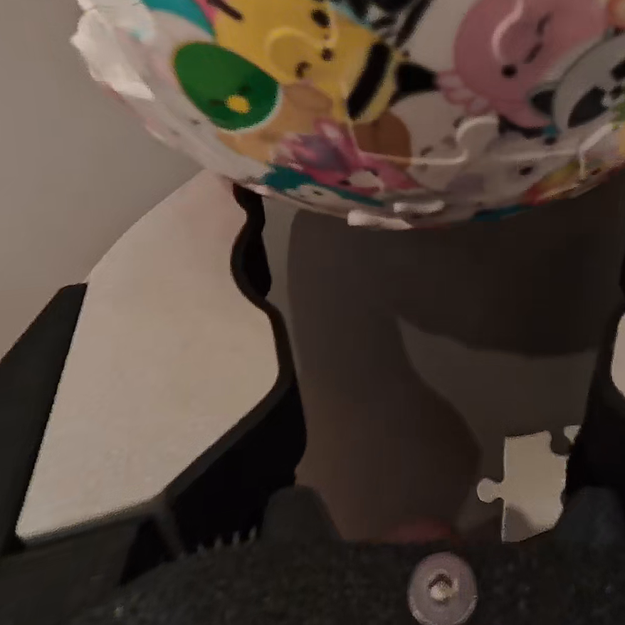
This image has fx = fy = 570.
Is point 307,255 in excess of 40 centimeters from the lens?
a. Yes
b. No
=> b
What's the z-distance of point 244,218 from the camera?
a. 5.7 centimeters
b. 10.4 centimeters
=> b
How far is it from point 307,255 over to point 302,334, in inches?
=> 0.9 inches.
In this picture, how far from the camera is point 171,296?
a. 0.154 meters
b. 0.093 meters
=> b
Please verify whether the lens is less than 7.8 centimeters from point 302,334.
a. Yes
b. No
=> b
